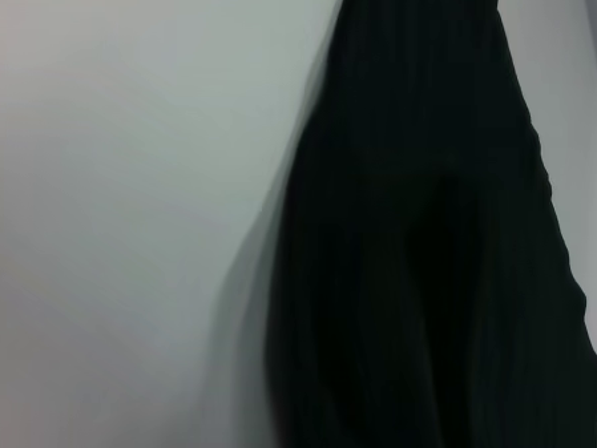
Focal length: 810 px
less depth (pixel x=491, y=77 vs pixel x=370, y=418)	pixel x=370, y=418
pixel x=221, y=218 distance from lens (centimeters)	19.7
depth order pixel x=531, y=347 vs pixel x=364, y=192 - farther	pixel x=531, y=347
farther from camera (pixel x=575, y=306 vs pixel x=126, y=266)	pixel x=575, y=306
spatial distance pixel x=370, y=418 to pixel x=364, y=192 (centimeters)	7.1
